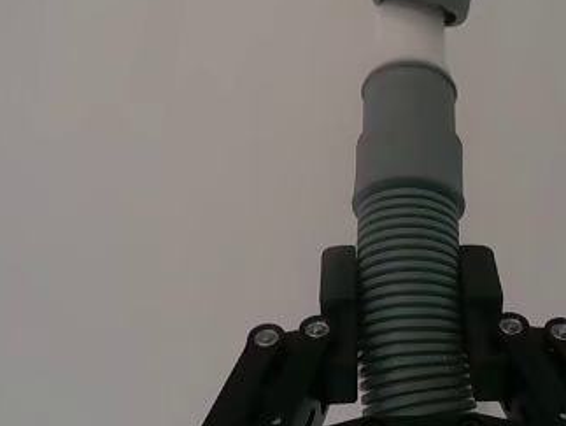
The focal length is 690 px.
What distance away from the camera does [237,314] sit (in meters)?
0.426

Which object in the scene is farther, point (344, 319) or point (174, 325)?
point (174, 325)

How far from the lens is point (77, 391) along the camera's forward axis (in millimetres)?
424

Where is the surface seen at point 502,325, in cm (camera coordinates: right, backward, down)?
(5.0, -15.2, 2.6)

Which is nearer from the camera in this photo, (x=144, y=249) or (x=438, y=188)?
(x=438, y=188)

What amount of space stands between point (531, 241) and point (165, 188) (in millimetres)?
229

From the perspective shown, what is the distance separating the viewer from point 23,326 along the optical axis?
0.438m

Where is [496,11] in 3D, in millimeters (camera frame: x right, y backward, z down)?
(108, -336, -103)

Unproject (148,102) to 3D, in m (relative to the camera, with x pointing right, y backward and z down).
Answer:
(-0.084, -0.450, -0.070)

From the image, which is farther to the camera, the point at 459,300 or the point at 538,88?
the point at 538,88

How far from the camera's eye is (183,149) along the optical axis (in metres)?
0.446

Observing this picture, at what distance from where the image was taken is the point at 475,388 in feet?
0.494

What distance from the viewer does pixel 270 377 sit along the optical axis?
0.151 meters

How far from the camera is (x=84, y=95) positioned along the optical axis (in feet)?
1.468

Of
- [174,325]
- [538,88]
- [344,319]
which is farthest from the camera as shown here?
[174,325]

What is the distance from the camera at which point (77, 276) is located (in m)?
0.431

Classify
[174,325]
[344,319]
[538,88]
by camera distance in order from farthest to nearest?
[174,325]
[538,88]
[344,319]

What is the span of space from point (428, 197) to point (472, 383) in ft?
0.150

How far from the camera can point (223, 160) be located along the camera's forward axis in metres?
0.445

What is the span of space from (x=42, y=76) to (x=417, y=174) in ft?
1.124

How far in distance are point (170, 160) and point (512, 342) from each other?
12.74 inches

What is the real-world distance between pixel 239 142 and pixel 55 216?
118 millimetres

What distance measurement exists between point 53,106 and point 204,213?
114 millimetres
